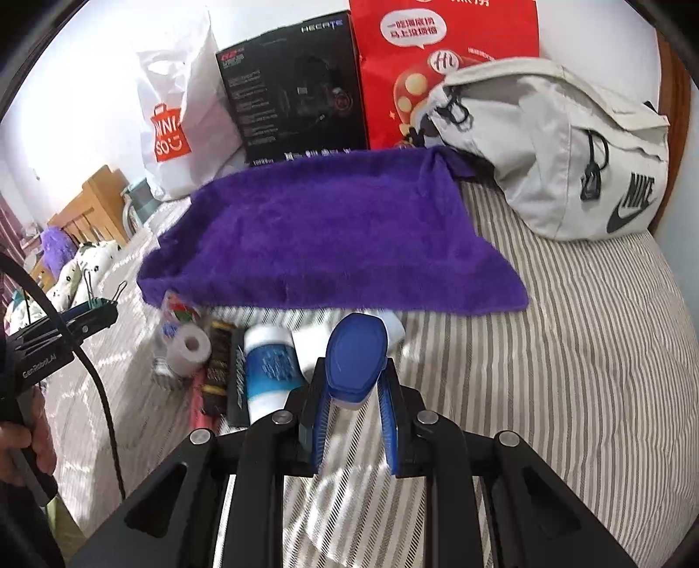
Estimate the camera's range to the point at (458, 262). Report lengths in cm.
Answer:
17.0 cm.
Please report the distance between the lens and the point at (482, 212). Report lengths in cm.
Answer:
Maybe 25.9 cm.
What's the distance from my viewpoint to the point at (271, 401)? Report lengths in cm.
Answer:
13.4 cm from the camera.
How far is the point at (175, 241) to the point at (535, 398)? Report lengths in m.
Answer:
About 0.377 m apart.
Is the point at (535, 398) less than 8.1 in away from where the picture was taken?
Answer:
yes
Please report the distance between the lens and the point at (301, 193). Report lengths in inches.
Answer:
Somewhere near 12.5 in.
